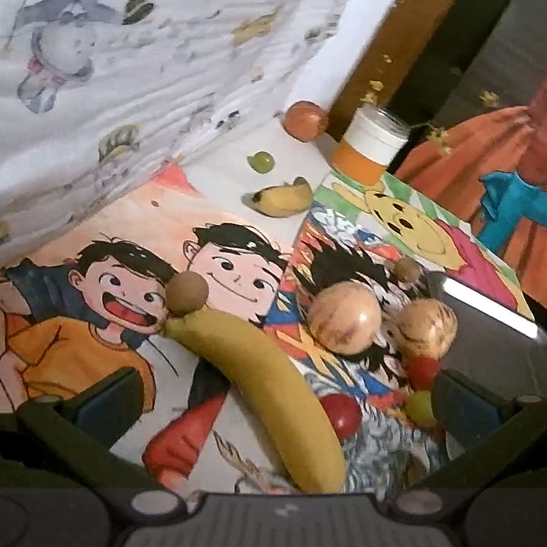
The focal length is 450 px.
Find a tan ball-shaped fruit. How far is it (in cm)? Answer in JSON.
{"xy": [345, 311], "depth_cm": 30.9}
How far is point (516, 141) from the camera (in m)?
0.850
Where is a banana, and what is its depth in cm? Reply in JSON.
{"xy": [237, 347], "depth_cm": 24.1}
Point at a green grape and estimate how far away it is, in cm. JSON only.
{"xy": [260, 160], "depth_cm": 50.2}
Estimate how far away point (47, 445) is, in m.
0.069
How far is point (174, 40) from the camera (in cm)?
20.1
